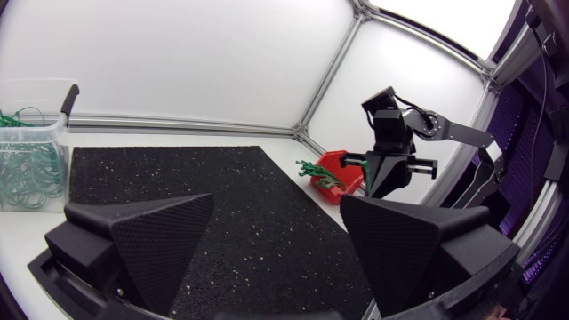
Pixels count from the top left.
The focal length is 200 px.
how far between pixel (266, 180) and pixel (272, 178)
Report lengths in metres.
~0.031 m
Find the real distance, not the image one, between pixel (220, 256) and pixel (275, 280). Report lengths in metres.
The distance is about 0.103 m.
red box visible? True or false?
true
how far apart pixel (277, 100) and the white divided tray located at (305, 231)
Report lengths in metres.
I can't tell, because I don't see any white divided tray.
